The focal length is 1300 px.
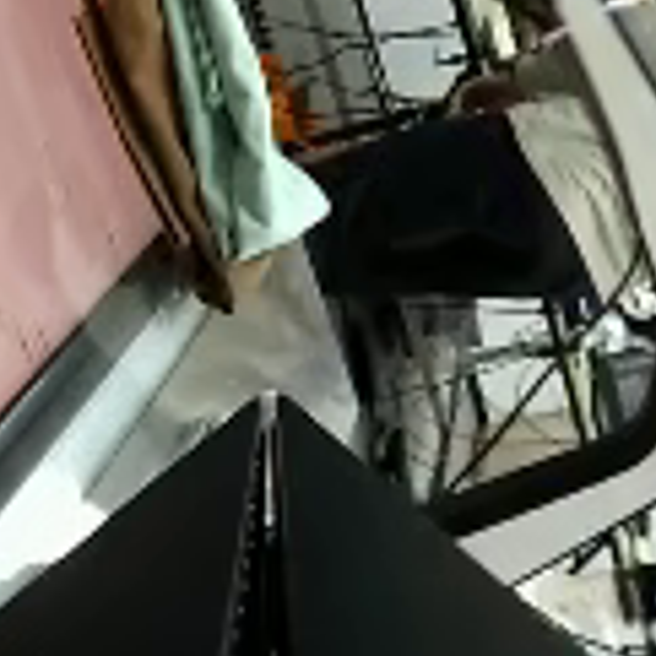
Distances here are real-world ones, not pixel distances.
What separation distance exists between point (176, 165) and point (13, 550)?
0.32 metres

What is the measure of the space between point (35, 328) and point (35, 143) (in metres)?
0.12

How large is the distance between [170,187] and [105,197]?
0.07 metres

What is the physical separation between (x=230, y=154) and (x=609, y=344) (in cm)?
216.3

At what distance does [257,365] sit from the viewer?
3.438ft

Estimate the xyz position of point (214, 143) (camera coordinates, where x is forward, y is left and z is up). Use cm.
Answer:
(90.7, 8.0, 12.9)

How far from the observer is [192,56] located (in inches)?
34.96

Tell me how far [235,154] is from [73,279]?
0.18m

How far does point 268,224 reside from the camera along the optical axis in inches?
36.02

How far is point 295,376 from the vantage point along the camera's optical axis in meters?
1.14

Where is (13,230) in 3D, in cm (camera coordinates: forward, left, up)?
(72.7, 17.8, 5.5)

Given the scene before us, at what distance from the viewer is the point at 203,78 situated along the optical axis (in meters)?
0.89

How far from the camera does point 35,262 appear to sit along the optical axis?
74.3 cm

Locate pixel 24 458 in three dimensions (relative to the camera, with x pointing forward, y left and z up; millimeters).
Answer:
(697, 163, -70)

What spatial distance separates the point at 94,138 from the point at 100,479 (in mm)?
226

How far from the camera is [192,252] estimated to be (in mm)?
917

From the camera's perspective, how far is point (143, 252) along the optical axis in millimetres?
883

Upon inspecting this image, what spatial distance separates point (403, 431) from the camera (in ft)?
11.88
